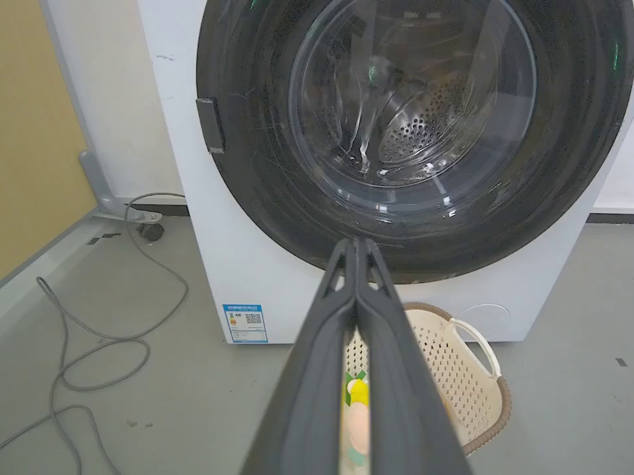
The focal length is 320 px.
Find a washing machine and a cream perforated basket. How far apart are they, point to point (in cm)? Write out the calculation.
Washing machine: at (405, 123), depth ≈ 46.0 cm
Cream perforated basket: at (473, 386), depth ≈ 50.7 cm
Gap in the image plane ≈ 41.6 cm
Depth gap = 50.7 - 46.0 = 4.7 cm
Distance = √(gap in the image plane² + depth gap²) = √(41.6² + 4.7²) = 41.9 cm
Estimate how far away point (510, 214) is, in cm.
45.0
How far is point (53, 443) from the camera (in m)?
0.506
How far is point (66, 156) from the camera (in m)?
0.842
